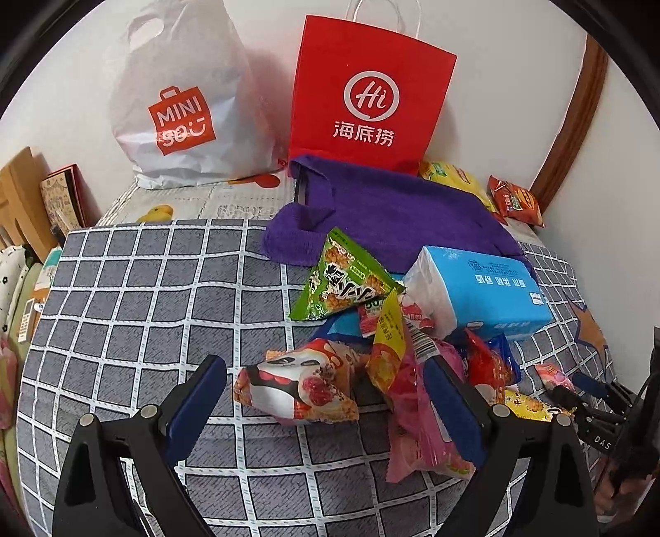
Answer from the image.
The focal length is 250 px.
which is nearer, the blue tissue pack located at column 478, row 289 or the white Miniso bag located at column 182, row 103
The blue tissue pack
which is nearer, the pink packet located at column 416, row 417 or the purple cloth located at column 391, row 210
The pink packet
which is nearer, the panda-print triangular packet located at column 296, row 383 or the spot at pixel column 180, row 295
The panda-print triangular packet located at column 296, row 383
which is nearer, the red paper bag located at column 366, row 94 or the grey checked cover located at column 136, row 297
The grey checked cover
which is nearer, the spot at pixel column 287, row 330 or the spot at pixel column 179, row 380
The spot at pixel column 179, row 380
